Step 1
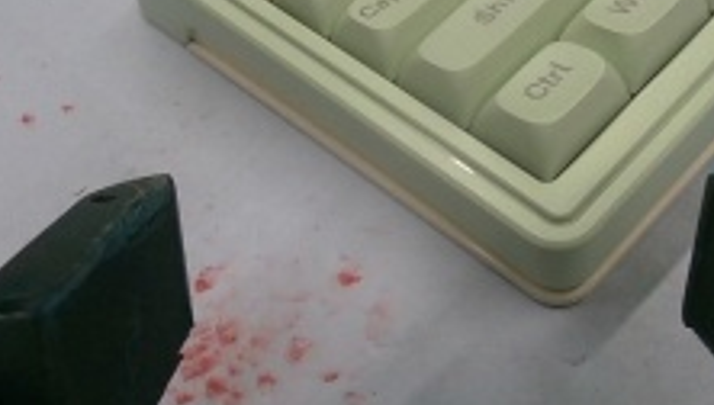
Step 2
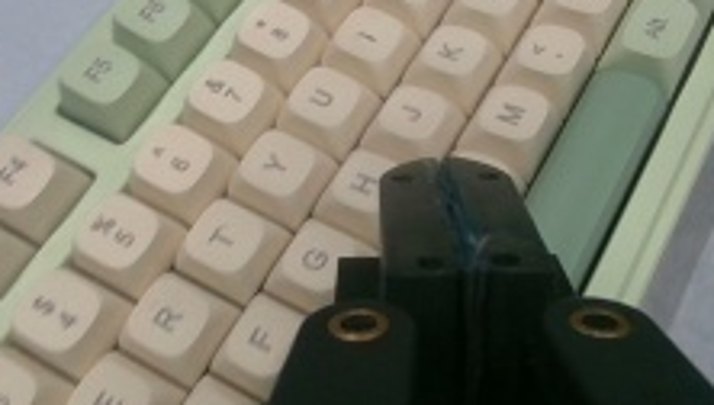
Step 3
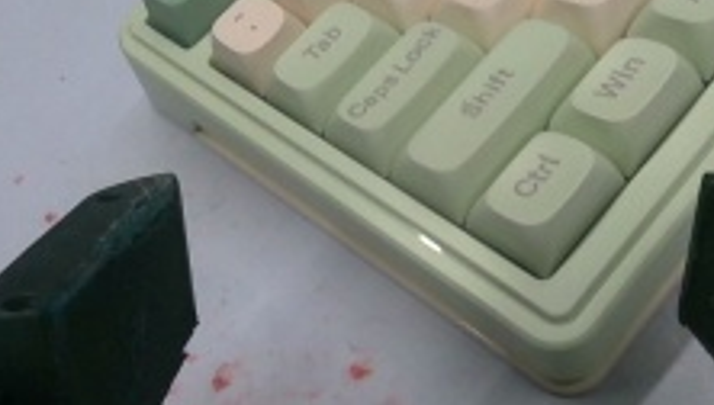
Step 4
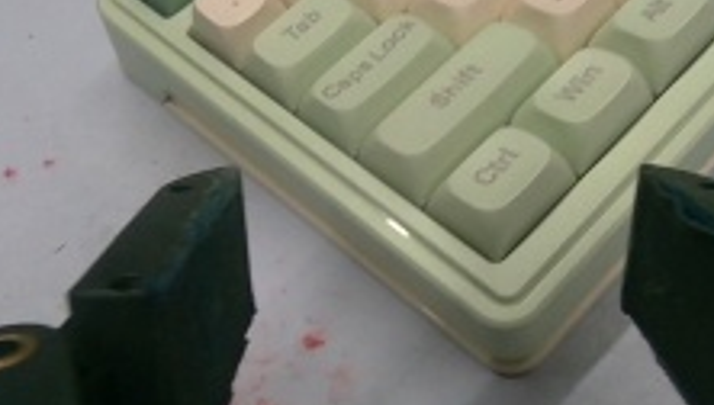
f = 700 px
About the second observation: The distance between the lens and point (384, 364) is 71mm.
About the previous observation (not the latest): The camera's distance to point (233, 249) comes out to 171mm.
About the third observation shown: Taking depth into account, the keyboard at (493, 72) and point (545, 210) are 32mm apart.
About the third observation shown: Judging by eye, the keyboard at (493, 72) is 130mm from the camera.
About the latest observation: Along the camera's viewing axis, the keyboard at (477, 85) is 135mm out.
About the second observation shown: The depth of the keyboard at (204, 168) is 147mm.
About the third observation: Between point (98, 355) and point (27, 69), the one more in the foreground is point (98, 355).
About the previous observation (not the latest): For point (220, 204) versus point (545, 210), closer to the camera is point (545, 210).
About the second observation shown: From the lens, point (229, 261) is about 138mm away.
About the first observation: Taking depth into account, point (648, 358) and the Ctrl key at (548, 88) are 50mm apart.
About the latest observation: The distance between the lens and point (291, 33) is 154mm.
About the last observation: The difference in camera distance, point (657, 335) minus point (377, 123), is -48mm.
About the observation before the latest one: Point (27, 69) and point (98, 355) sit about 197mm from each other.
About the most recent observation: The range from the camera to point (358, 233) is 140mm.
